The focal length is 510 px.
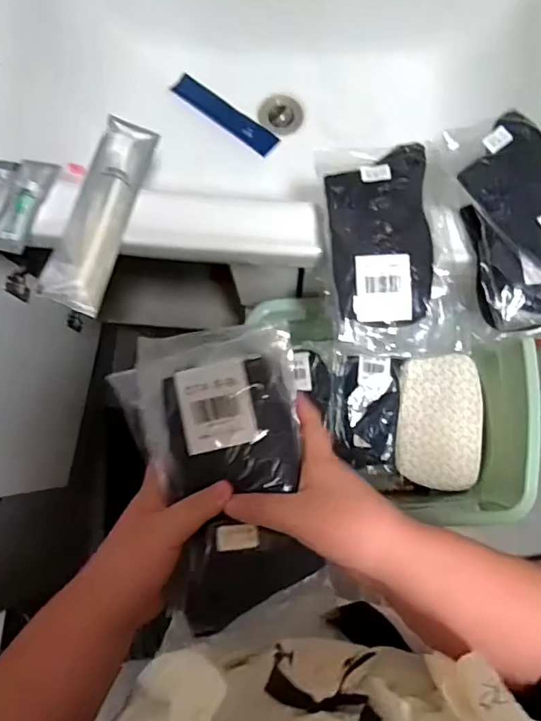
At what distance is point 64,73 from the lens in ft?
2.028

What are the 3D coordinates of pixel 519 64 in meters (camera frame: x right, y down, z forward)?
(0.287, -0.340, 0.587)

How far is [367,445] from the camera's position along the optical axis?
0.730m

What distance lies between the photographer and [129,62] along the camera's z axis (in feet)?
2.172

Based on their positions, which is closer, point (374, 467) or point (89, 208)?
point (89, 208)

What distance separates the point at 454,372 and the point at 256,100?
470 mm

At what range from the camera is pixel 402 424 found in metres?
0.758

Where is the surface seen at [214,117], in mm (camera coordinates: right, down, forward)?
(-75, -325, 684)

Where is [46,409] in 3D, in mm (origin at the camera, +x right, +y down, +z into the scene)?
(-358, 78, 814)

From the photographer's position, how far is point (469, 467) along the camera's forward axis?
0.712m

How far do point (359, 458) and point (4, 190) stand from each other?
54.4 centimetres

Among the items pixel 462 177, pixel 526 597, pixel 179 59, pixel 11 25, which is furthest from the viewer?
pixel 179 59

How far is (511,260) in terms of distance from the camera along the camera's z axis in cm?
43.8

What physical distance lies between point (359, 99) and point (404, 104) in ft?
0.197

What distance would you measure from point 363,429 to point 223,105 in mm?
489

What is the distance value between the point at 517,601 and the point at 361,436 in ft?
1.514

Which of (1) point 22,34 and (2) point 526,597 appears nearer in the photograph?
(2) point 526,597

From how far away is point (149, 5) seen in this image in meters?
0.658

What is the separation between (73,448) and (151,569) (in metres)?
0.674

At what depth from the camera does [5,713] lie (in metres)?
0.280

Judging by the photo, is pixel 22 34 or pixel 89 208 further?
pixel 22 34

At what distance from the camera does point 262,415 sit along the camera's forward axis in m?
0.343

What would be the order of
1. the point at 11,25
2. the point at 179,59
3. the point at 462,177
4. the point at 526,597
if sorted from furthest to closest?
the point at 179,59
the point at 11,25
the point at 462,177
the point at 526,597
